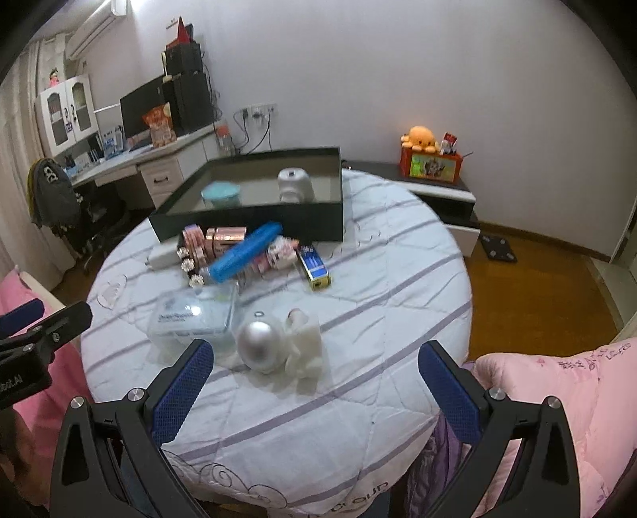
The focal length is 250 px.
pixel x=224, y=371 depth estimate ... 7in
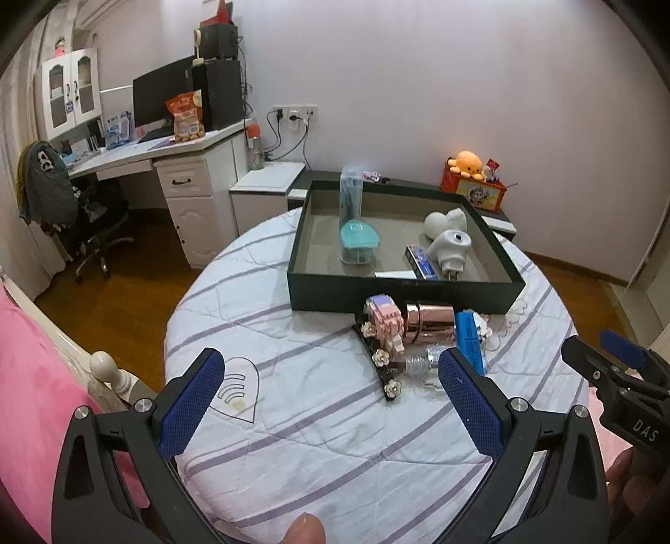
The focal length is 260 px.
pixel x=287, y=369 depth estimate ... 9in
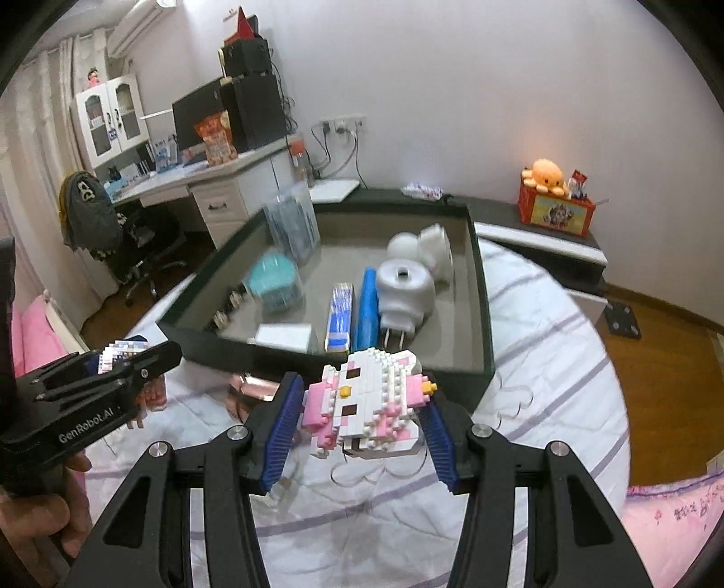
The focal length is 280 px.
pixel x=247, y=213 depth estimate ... 41in
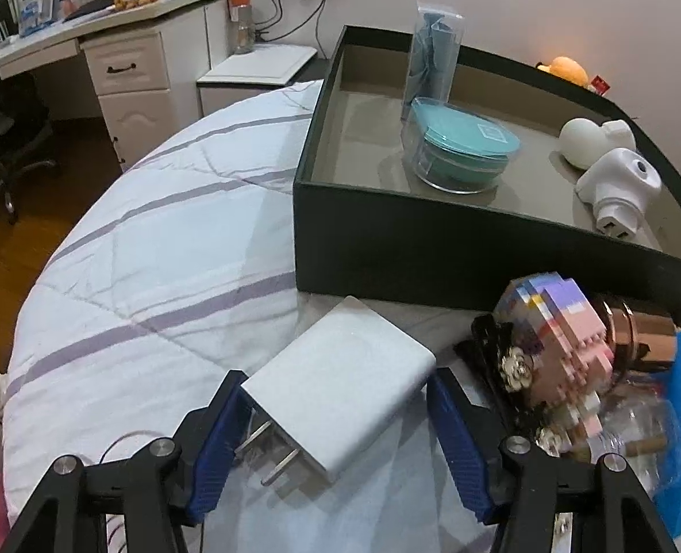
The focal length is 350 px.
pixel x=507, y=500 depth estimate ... 2in
